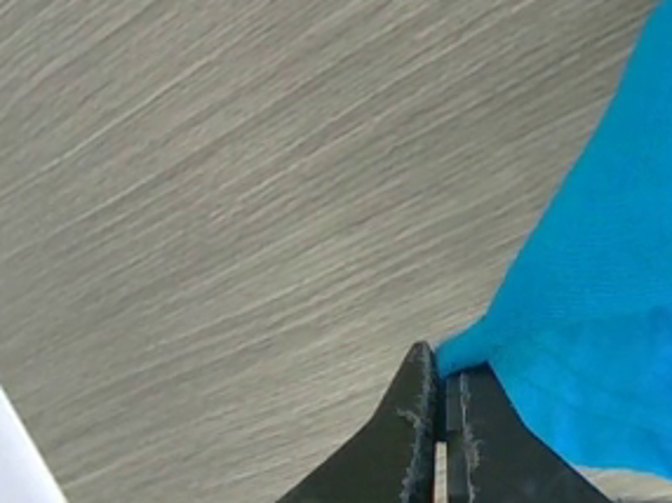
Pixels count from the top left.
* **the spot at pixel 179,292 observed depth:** 372 millimeters.
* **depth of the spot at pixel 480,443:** 101 millimeters.
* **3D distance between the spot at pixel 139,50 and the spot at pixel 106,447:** 173 millimeters.
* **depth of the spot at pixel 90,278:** 391 millimeters.
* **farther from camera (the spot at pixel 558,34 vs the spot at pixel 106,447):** The spot at pixel 106,447.
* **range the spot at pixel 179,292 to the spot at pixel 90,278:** 43 millimeters.
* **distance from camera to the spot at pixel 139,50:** 349 millimeters.
